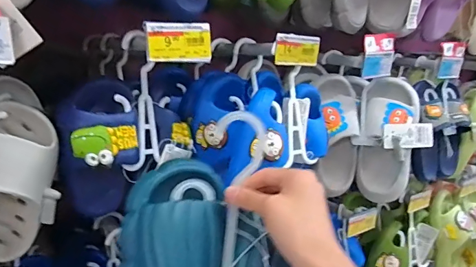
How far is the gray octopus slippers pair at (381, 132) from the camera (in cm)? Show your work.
Opposite edges: (377, 77), (378, 205)
True size: about 23.7 cm
Apparent size = sqrt((378 - 377)^2 + (205 - 77)^2) = 128 px
Focal length: about 390 px
Distance from the camera = focal length * true size / apparent size = 390 * 23.7 / 128 = 72.2 cm
